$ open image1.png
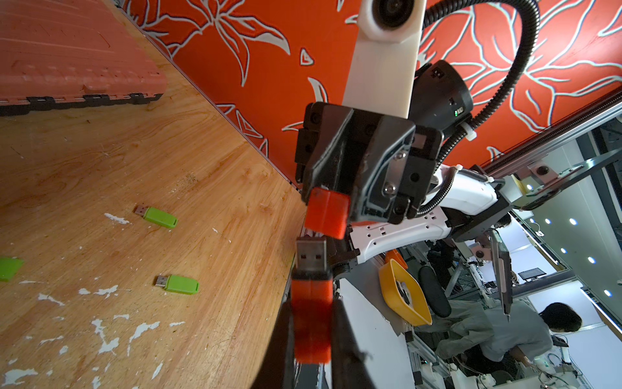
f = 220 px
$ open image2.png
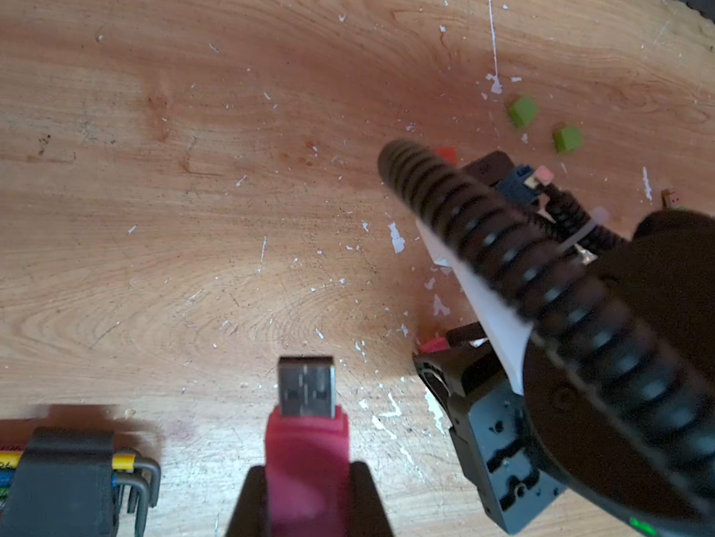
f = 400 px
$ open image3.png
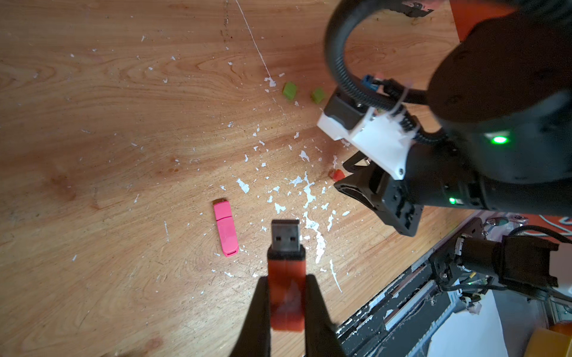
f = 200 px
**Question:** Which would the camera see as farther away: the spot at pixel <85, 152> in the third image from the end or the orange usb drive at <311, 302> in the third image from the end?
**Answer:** The spot at pixel <85, 152> in the third image from the end.

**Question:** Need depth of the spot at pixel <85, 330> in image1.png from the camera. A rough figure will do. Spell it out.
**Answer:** Twenty-three centimetres.

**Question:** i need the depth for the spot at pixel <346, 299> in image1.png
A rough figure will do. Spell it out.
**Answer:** Fifty-nine centimetres.

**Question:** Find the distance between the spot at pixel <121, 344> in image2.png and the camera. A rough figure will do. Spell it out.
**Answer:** Twenty-one centimetres.

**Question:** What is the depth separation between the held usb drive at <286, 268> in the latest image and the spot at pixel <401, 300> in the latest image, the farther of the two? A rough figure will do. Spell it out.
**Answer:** Twenty-seven centimetres.

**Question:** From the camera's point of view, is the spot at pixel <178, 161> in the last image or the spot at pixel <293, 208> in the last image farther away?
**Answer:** The spot at pixel <293, 208> in the last image.

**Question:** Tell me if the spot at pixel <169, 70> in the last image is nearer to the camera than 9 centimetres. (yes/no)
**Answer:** No.

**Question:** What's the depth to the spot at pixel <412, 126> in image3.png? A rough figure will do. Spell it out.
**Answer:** Eighteen centimetres.

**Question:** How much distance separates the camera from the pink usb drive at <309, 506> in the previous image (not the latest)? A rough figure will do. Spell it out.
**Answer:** Nine centimetres.

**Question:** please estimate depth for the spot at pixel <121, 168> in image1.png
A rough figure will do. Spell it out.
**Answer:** Thirty-four centimetres.

